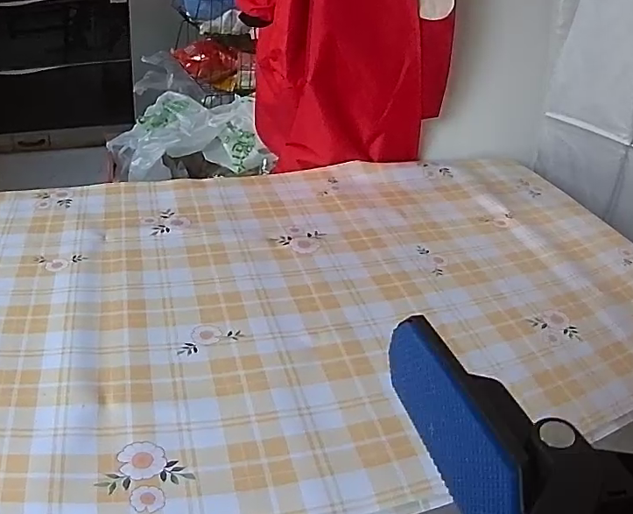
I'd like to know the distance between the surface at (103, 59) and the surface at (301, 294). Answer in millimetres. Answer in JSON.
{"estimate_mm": 1743}
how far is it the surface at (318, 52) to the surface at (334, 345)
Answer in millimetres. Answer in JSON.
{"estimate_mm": 449}
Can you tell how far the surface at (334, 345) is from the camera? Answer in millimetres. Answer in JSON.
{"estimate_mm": 546}
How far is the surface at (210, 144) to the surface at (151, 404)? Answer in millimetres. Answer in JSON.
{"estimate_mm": 1076}
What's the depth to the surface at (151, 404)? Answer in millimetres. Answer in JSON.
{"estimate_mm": 449}
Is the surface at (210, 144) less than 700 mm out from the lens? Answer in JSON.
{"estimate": false}
